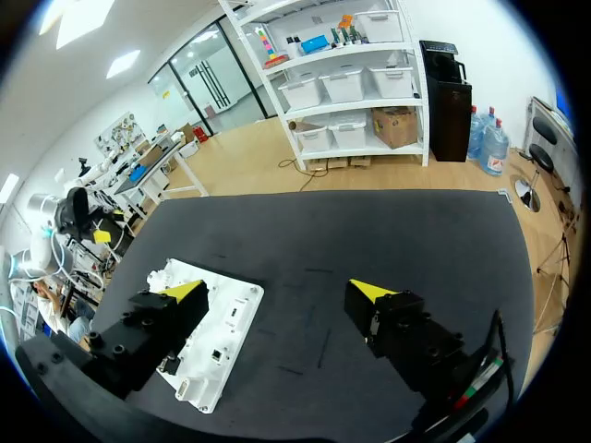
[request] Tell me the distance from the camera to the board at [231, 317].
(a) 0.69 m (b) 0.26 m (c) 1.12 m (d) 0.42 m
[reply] (b) 0.26 m
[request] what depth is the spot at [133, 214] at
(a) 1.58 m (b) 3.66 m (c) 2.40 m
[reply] (c) 2.40 m
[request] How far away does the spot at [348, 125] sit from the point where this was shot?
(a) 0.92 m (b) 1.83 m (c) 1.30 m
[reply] (c) 1.30 m
